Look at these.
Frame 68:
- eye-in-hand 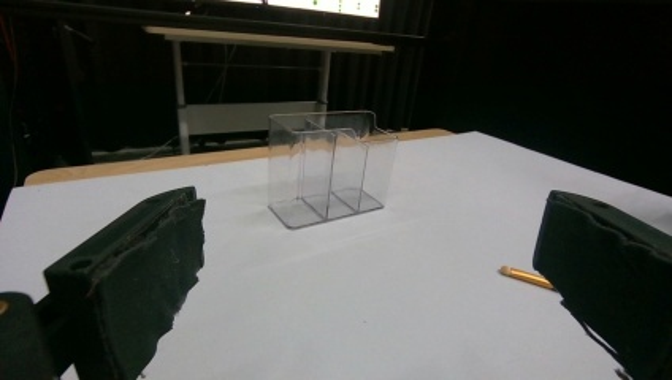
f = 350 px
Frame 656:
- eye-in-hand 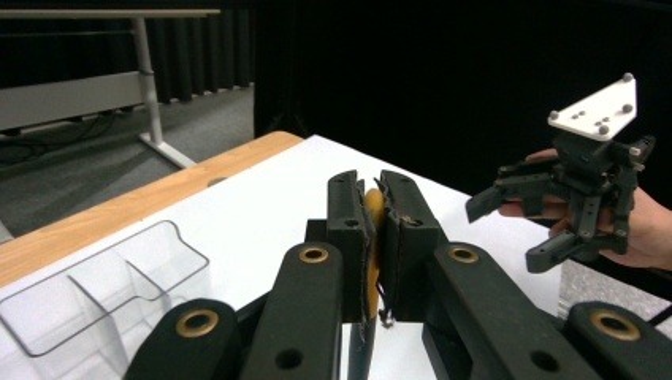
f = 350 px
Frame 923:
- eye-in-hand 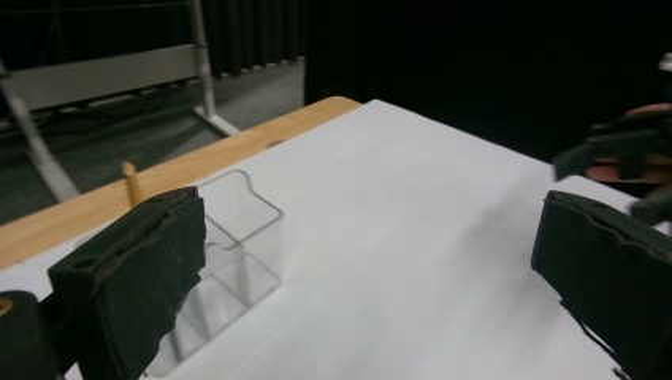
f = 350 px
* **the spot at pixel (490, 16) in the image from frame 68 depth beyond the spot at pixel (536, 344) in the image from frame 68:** 45.1 inches
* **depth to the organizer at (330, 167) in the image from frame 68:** 13.3 inches
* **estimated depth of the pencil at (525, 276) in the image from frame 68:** 12.2 inches
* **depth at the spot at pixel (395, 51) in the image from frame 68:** 99.9 inches
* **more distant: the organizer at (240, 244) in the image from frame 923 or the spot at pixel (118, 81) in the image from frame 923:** The spot at pixel (118, 81) in the image from frame 923
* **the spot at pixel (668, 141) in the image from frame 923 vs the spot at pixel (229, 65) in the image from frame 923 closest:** The spot at pixel (668, 141) in the image from frame 923
